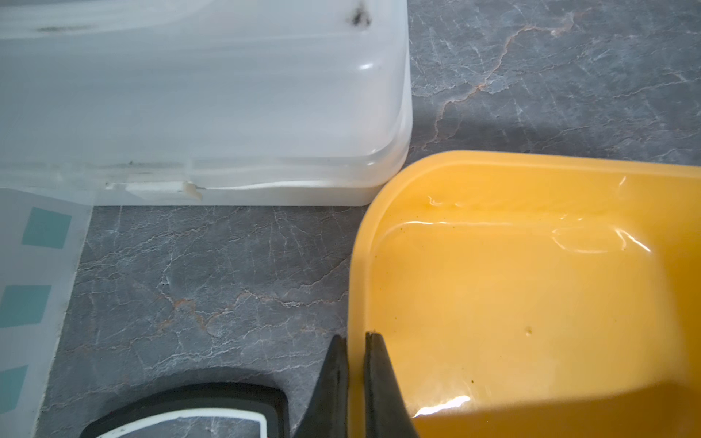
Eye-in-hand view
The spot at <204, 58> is 0.13 meters above the table.
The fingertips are 0.09 meters off the table.
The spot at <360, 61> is 0.13 meters above the table.
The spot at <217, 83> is 0.12 meters above the table.
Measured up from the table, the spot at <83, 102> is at 0.12 meters.
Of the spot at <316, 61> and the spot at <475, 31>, the spot at <475, 31> is lower.
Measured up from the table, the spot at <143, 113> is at 0.11 meters.
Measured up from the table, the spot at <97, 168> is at 0.08 meters.
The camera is 0.19 meters above the table.
